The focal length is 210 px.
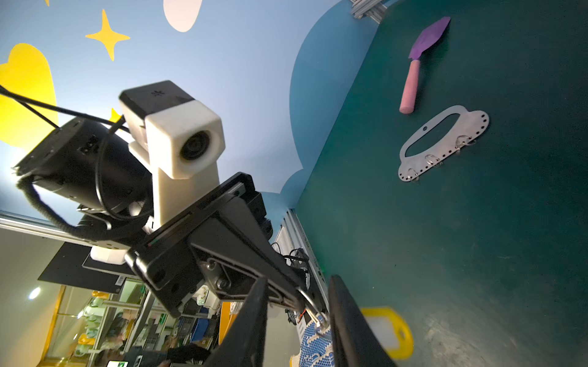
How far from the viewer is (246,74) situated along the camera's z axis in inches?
25.85

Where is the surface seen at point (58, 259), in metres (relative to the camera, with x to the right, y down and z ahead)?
(-0.786, 0.288, 0.685)

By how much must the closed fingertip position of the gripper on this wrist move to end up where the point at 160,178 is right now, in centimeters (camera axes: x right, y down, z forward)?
(-7.9, -4.4, 2.7)

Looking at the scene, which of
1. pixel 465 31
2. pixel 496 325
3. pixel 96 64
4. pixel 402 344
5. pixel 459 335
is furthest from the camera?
pixel 96 64

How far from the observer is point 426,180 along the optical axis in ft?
1.12

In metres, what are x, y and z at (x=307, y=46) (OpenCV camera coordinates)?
(0.036, -0.371, 0.679)

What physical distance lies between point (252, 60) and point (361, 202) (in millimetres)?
517

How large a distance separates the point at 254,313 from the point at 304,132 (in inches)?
27.65

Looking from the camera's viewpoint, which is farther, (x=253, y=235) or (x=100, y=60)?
(x=100, y=60)

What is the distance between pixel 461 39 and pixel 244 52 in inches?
21.41

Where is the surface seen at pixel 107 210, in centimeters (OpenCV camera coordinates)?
(-15.0, 3.2, 16.3)

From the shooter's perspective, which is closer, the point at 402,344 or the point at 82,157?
the point at 82,157

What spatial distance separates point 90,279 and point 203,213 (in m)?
0.94

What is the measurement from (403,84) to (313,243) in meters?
0.44

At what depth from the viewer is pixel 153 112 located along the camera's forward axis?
0.324 feet

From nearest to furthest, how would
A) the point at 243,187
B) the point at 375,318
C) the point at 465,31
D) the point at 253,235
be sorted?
the point at 253,235 < the point at 243,187 < the point at 375,318 < the point at 465,31

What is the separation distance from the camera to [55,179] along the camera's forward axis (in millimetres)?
138

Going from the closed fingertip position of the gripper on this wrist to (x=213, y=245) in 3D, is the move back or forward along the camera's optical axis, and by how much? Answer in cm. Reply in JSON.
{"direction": "forward", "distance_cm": 3.2}

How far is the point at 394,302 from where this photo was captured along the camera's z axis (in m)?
0.32

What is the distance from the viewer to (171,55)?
0.59m

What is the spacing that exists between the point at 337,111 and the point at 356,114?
157 millimetres

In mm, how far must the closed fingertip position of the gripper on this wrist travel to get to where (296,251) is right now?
591

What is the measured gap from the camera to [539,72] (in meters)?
0.26

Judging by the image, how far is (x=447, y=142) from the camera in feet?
1.08

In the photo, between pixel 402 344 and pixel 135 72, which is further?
pixel 135 72

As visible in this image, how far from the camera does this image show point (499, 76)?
0.964 ft

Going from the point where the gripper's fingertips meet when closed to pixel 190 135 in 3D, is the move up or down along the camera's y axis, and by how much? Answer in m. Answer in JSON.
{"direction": "up", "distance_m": 0.065}
